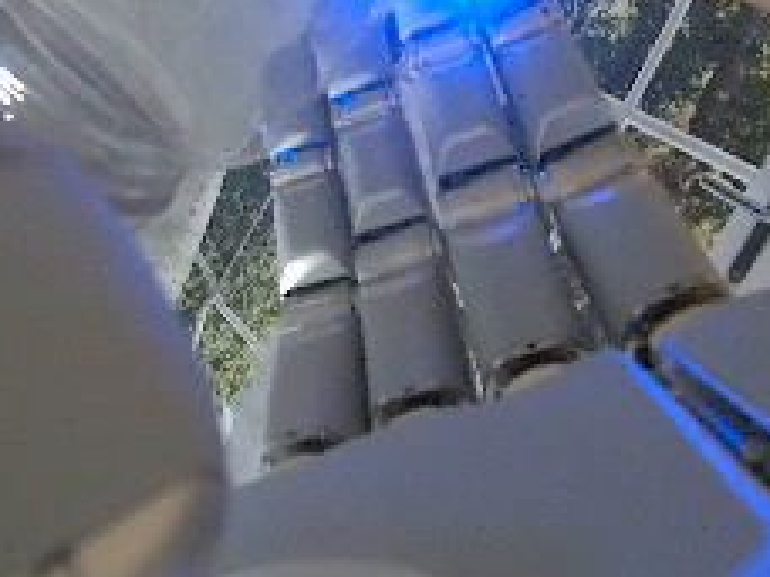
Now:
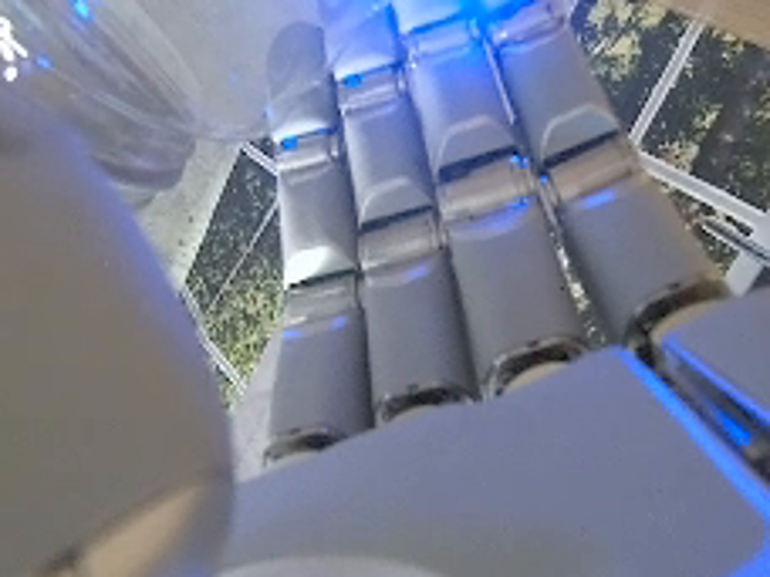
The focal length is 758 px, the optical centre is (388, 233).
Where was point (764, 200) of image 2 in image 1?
[759, 156]
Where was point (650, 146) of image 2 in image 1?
[648, 106]
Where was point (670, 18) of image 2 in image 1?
out of view
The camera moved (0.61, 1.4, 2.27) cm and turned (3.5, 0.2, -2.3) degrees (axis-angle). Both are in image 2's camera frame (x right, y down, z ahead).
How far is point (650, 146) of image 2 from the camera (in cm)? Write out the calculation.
In image 1: (648, 106)
Lens distortion: small, but non-square pixels can throw off triangulation
Estimated depth ≈ 56.8 cm
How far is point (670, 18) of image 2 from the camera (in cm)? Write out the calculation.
In image 1: out of view, so can't triangulate
Estimated depth ≈ 58.4 cm
